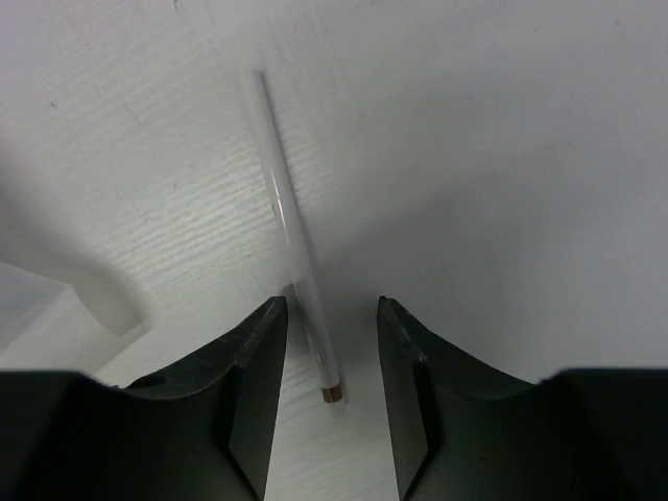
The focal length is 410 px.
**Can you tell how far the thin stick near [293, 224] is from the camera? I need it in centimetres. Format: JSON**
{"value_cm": 14.7}

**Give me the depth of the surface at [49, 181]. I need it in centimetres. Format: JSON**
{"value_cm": 14.7}

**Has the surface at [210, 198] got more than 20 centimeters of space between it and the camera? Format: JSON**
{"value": false}

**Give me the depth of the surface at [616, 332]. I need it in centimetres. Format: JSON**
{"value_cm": 15.0}

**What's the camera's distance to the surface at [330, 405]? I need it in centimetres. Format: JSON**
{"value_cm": 15.9}

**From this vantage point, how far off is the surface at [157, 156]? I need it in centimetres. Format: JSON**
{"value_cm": 14.5}

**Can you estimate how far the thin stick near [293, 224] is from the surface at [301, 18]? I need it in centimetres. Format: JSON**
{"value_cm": 6.9}

